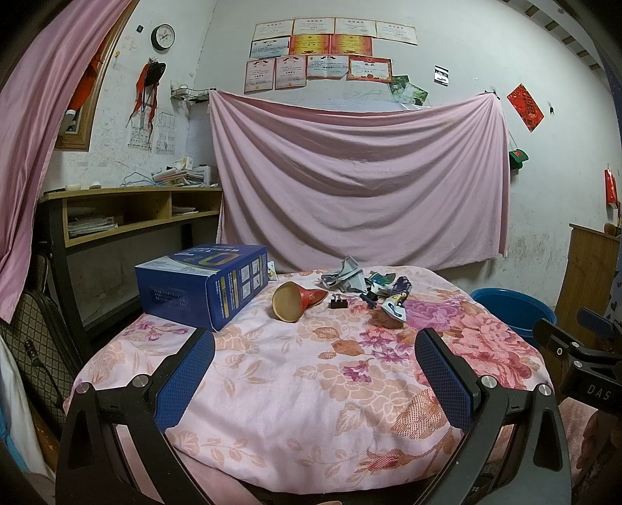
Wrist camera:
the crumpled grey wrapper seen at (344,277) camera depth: 416 mm
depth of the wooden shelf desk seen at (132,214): 840 mm
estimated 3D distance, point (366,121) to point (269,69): 722 mm
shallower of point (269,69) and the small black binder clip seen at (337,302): The small black binder clip seen at (337,302)
